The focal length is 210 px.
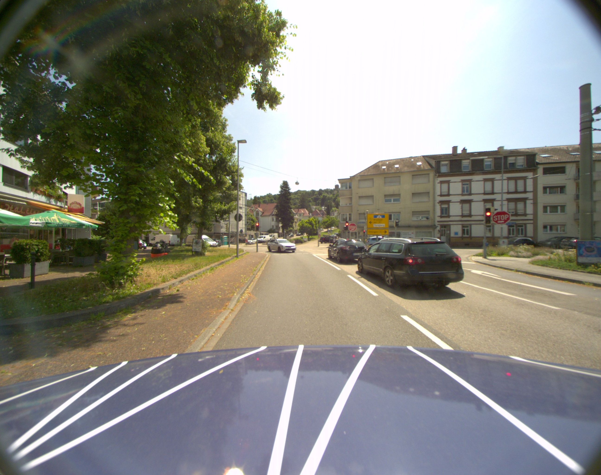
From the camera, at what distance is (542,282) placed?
769cm

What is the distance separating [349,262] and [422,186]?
89.2ft

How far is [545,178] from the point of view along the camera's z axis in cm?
3043

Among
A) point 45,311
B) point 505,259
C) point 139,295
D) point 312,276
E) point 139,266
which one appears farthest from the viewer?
point 505,259

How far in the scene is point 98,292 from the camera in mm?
4912

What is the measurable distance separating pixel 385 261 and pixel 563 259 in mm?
9386

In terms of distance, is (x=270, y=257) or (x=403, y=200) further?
(x=403, y=200)

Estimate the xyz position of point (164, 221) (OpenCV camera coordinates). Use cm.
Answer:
(-400, -54, 617)

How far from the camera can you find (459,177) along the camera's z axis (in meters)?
32.5

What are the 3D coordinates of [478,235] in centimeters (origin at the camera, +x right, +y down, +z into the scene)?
(2684, -70, 3198)

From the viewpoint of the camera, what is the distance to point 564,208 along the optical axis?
30.1m

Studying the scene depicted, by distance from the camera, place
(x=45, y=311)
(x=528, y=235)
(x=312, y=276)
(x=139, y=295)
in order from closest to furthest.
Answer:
(x=45, y=311)
(x=139, y=295)
(x=312, y=276)
(x=528, y=235)

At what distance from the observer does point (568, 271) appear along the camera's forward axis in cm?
839

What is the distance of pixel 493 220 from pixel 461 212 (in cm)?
2217

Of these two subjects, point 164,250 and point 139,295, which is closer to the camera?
point 139,295

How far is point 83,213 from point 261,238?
4051cm

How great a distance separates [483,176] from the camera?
105ft

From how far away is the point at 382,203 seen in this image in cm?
3564

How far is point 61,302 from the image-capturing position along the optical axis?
4.47 metres

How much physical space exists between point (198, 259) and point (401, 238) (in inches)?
1222

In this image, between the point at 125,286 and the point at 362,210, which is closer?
the point at 125,286

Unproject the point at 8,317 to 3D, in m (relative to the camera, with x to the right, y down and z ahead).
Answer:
(-4.90, 1.29, 3.53)

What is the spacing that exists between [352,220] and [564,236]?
29.5 m
